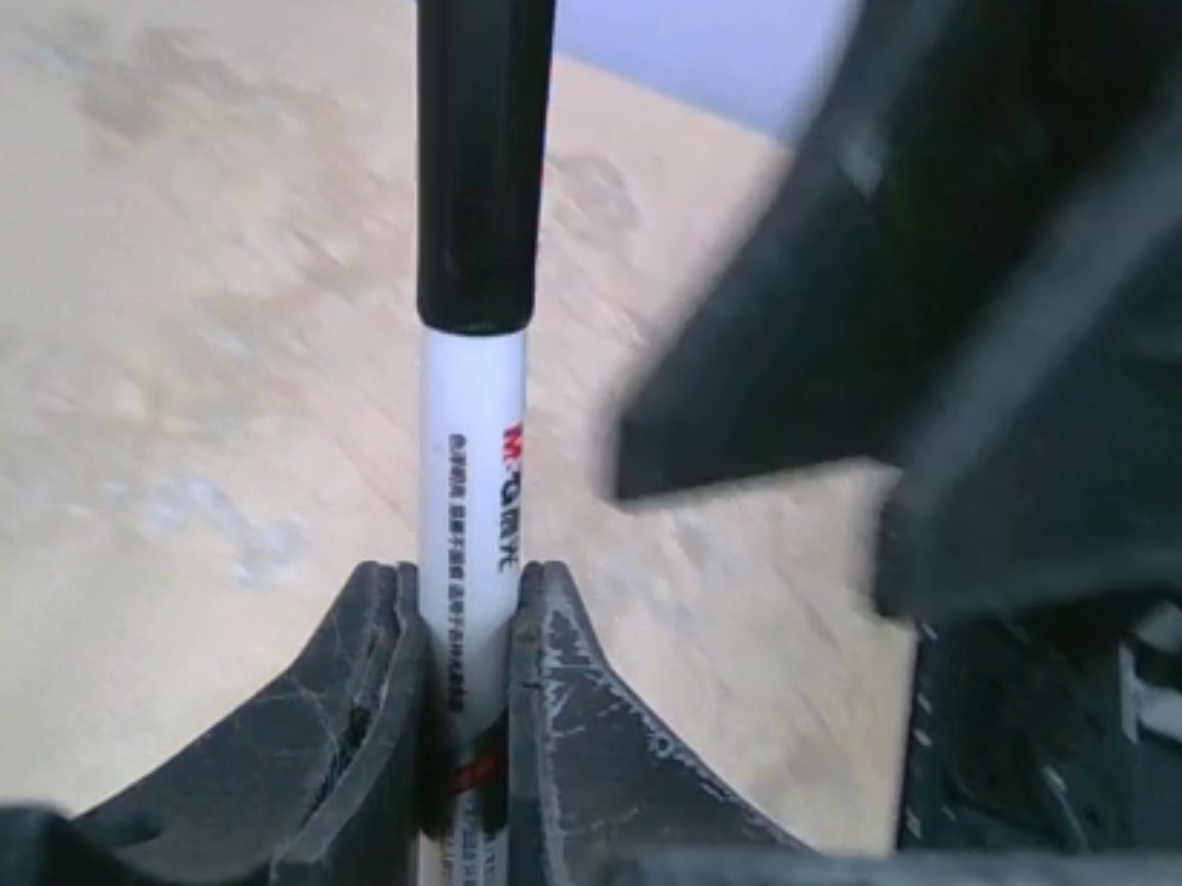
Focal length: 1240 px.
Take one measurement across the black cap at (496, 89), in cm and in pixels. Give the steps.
True size ≈ 1.1 cm
Opposite edges: (421, 89), (547, 89)
Apparent size = 547 − 421 = 126 px
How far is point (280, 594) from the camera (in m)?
0.44
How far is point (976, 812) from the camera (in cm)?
44.5
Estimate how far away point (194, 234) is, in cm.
53.3
